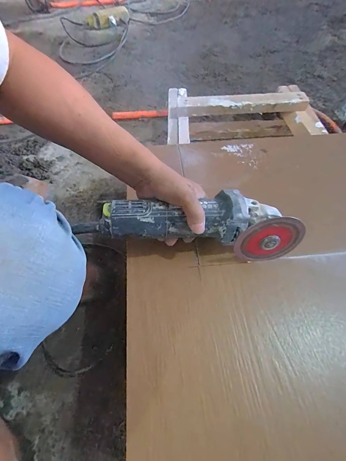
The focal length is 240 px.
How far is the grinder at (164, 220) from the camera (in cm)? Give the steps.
Opposite edges: (102, 204), (304, 236)
Physical size ≈ 29.5 cm
Apparent size = √((304 - 102)² + (236 - 204)²) = 205 px
Depth = focal length · physical size / apparent size = 240 · 29.5 / 205 = 34.5 cm
